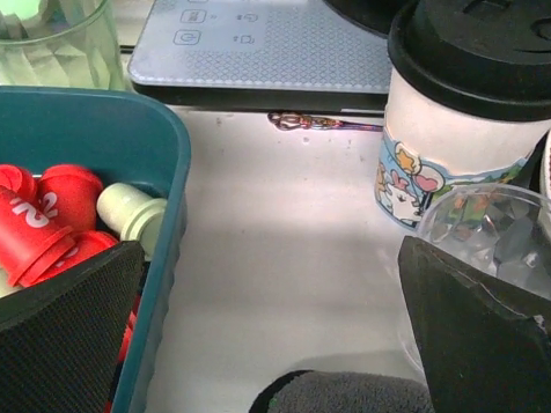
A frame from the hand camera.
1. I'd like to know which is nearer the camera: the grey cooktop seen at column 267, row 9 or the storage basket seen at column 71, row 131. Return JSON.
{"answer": "storage basket"}
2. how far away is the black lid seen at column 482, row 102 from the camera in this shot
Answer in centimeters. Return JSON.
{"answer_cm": 17.6}
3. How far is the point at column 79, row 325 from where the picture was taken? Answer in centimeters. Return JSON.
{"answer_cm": 10.5}
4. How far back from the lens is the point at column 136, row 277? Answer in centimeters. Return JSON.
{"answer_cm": 14.6}
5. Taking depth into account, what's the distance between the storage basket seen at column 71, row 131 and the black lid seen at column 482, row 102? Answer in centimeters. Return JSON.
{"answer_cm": 21.7}
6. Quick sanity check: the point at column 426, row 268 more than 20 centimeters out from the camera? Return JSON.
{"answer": false}
